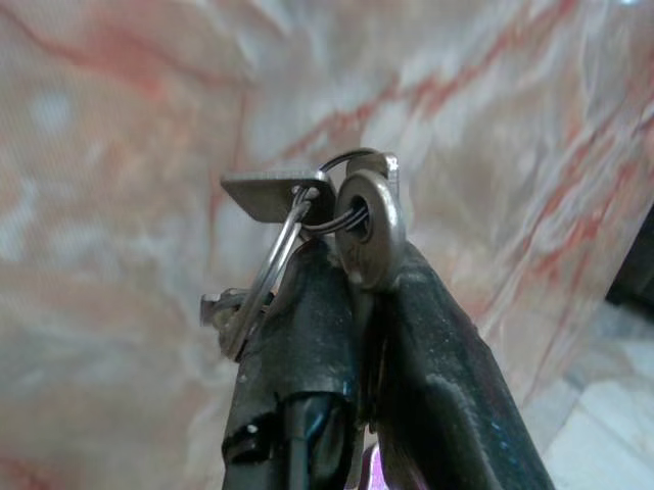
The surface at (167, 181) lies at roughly 0.166 metres from the camera.
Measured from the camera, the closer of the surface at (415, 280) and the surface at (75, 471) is the surface at (415, 280).
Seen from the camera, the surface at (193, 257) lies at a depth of 0.190 metres.
